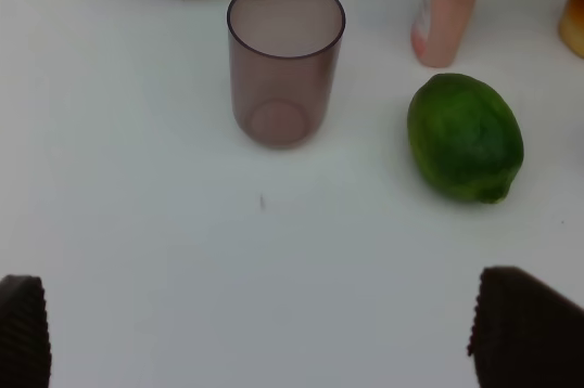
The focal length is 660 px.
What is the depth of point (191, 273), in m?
0.41
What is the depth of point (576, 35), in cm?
51.3
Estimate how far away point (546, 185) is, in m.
0.45
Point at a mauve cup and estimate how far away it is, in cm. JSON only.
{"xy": [286, 24], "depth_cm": 43.6}
